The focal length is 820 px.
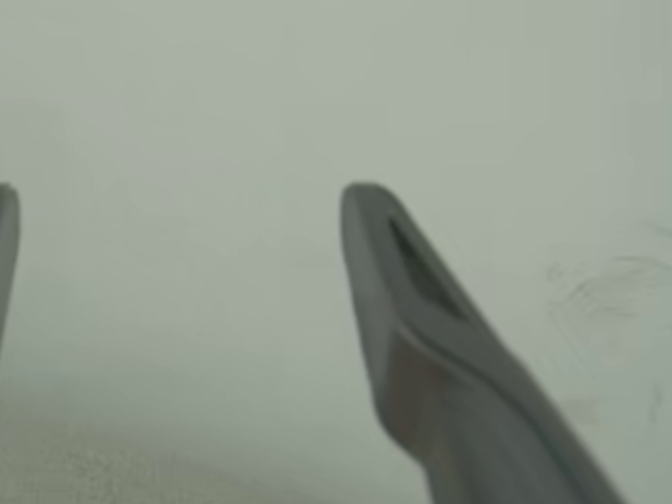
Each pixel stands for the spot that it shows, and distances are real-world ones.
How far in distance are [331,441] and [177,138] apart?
252 millimetres

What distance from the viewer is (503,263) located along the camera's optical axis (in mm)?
572

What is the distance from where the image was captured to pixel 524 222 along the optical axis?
1.842 feet

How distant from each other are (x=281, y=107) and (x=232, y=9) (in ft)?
0.231

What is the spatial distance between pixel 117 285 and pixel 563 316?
0.304m

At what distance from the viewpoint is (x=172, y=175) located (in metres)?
0.528

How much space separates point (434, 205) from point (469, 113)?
64mm

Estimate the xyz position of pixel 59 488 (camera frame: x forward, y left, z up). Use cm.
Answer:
(36.3, 12.5, -10.8)

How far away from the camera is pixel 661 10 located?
0.515 m

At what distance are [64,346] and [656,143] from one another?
0.417 metres

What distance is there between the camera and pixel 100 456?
0.399 meters

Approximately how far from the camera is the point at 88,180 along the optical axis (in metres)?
0.524

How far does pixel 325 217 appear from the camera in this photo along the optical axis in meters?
0.547

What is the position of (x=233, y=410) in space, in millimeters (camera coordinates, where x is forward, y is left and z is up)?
(602, 76, -114)

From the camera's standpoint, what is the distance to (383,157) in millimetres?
536

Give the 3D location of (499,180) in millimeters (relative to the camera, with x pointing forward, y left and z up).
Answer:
(549, -103, 48)

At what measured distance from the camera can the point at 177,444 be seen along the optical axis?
61.0 cm
